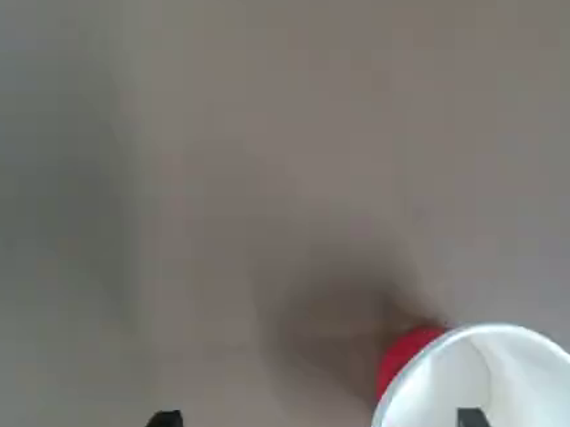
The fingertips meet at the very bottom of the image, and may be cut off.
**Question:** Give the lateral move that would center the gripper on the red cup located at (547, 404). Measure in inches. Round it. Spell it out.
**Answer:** right: three inches

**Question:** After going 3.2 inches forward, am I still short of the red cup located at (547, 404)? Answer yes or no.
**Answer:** no

